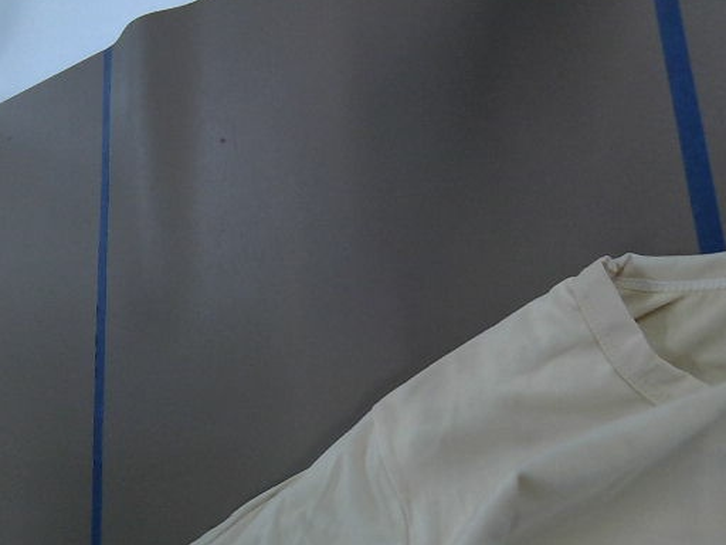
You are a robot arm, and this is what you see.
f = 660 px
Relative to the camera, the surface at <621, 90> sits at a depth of 31.0cm.
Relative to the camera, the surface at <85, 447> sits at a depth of 46.3cm.
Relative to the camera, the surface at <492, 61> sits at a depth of 34.8cm.
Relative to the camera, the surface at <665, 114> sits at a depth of 29.7cm.
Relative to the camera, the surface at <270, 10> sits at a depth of 44.3cm.
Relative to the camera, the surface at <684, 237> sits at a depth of 28.3cm.
